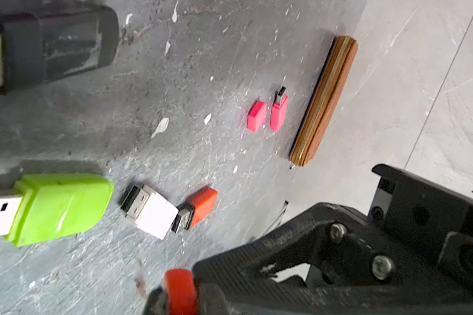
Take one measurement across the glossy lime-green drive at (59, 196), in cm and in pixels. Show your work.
True span ≈ 2.0 cm
Opposite edges: (59, 174), (59, 237)
Span in pixels = 237 − 174 = 63 px
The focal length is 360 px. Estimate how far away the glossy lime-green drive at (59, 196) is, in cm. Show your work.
Distance = focal length × true span ÷ span in pixels = 360 × 2.0 ÷ 63 = 11.4 cm
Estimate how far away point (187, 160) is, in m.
0.21
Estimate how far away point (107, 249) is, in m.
0.17
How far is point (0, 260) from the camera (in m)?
0.11
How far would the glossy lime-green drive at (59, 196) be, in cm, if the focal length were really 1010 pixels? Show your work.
Distance = focal length × true span ÷ span in pixels = 1010 × 2.0 ÷ 63 = 32.1 cm
